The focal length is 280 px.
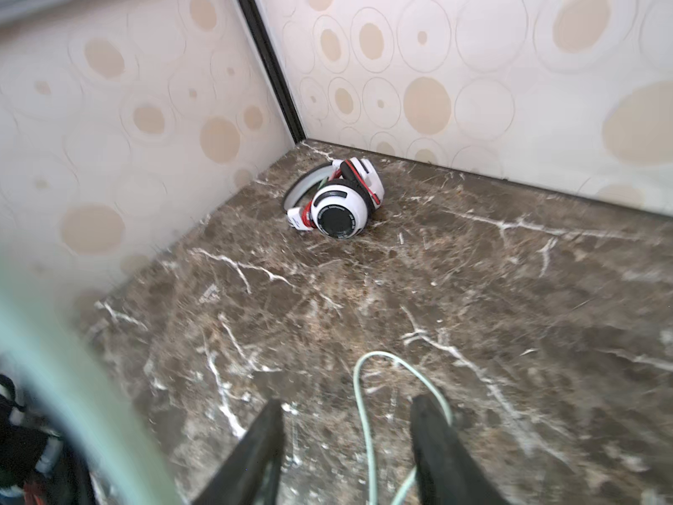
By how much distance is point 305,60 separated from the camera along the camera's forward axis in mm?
687

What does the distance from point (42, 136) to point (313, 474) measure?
2.265 ft

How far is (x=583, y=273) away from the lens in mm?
351

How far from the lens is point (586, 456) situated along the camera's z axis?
0.248 m

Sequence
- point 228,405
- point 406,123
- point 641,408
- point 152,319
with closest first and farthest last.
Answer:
point 641,408, point 228,405, point 152,319, point 406,123

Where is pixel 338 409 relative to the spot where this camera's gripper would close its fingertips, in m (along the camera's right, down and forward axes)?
(0.000, 0.125, 0.245)

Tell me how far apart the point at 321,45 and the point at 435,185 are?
0.391 metres

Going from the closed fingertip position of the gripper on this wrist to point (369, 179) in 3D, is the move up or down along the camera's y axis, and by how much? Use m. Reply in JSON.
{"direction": "up", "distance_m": 0.165}

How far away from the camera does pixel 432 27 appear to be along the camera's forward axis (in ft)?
1.492

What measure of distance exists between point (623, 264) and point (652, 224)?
81 mm

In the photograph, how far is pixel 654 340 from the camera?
28.4 cm

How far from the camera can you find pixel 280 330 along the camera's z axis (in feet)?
1.428

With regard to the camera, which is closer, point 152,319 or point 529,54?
point 529,54

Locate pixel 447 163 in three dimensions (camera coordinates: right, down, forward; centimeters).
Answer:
(24.0, -17.8, 59.6)

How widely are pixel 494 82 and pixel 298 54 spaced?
1.545ft

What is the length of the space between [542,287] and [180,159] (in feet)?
2.521

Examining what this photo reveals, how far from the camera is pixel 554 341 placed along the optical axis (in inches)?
12.30

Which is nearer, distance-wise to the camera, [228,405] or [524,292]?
[524,292]

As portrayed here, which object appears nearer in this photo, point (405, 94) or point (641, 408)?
point (641, 408)

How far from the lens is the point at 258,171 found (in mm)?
849

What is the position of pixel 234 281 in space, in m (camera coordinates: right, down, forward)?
(-0.187, 0.050, 0.534)

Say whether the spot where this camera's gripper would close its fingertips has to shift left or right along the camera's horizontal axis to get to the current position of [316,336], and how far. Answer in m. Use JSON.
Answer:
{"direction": "left", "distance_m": 0.030}

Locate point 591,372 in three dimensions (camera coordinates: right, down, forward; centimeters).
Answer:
(26.7, 11.7, 28.5)

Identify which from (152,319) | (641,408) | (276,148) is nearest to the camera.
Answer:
(641,408)

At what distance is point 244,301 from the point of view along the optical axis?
0.496m

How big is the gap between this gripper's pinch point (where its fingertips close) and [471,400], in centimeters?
27.3

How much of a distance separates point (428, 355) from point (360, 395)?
0.310ft
